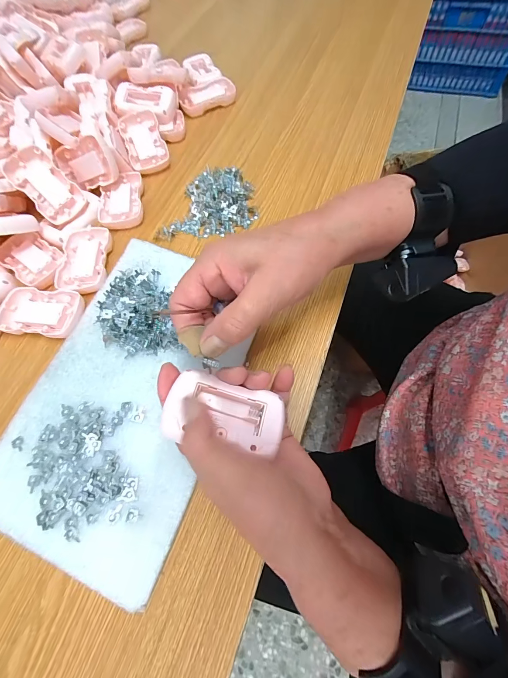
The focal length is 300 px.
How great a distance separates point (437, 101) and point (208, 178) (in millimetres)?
1943

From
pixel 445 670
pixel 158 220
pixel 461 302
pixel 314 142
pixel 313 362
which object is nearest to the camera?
pixel 445 670

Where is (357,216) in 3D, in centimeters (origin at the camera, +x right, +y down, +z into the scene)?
(7.3, -8.7, 21.2)

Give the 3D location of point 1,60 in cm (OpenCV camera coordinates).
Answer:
(-35.6, -39.2, 42.2)

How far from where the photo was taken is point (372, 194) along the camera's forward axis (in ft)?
0.717

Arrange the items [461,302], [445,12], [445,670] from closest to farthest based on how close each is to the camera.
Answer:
1. [445,670]
2. [461,302]
3. [445,12]

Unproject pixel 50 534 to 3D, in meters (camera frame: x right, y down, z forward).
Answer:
(-0.164, 0.157, 0.241)

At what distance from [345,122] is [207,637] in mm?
625

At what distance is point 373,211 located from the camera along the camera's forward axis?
21.5 centimetres

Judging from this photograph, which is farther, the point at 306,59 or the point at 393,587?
the point at 306,59

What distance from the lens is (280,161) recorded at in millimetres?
426

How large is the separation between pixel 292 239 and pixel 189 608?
277 millimetres

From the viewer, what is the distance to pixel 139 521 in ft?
0.788

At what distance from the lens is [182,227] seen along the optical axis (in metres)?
0.379

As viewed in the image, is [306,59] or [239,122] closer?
[239,122]

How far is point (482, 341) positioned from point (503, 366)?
6.4cm

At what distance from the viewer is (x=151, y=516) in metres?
0.242

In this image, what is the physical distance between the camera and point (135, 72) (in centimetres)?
44.1

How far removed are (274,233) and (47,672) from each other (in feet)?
1.138

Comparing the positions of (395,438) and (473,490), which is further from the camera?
(395,438)

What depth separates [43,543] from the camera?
23.9 cm

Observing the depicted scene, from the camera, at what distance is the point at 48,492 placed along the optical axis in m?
0.253

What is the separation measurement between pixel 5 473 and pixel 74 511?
77mm
